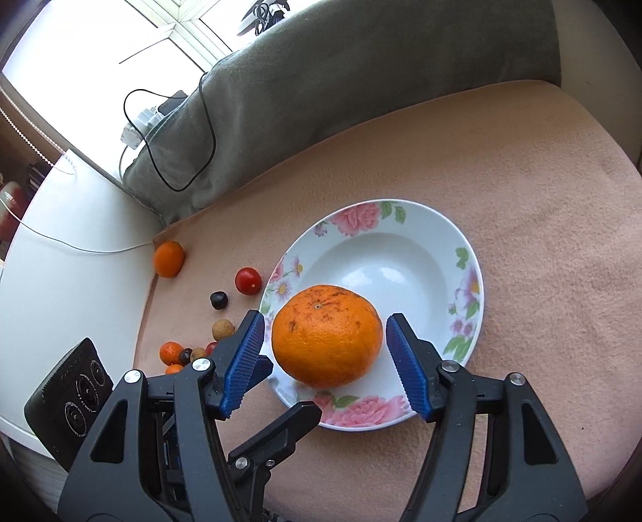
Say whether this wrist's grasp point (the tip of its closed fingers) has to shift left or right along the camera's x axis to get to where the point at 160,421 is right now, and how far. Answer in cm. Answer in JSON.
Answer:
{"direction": "left", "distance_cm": 5.8}

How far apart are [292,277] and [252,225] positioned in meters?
0.155

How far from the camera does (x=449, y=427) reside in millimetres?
46

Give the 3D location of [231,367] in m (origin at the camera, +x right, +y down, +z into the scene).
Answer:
(-0.032, 0.039, 0.075)

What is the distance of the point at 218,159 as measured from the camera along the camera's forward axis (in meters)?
0.350

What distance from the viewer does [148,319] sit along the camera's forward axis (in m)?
0.435

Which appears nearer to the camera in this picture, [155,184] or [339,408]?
[339,408]

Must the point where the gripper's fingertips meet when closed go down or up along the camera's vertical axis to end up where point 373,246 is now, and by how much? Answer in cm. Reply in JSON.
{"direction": "up", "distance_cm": 4.3}

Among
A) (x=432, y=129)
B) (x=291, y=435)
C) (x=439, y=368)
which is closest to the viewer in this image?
(x=439, y=368)

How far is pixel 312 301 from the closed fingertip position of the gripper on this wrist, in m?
0.027

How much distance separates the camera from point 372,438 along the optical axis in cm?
13.8

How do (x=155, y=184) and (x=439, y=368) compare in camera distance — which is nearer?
(x=439, y=368)

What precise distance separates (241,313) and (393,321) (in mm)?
219

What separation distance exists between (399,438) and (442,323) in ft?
0.281

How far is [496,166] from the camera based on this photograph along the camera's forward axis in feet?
0.598

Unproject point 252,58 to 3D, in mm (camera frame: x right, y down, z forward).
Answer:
(-83, -232, 218)

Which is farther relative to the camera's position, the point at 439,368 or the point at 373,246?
the point at 373,246

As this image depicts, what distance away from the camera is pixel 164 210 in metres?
0.492

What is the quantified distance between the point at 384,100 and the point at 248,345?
1.021 ft

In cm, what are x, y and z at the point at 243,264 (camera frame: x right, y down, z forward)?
(-10.6, 1.4, 32.1)

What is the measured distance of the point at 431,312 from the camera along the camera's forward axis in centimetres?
15.6

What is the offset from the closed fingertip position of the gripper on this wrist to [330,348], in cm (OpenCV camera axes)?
(0.3, 1.7, 0.3)

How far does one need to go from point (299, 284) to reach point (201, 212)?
0.353 m

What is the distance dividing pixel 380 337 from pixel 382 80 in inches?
11.10

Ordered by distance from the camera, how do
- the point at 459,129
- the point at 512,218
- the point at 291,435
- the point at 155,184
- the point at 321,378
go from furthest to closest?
the point at 155,184 → the point at 459,129 → the point at 512,218 → the point at 321,378 → the point at 291,435

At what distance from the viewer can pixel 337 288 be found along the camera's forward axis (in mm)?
165

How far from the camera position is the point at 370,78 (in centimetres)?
24.0
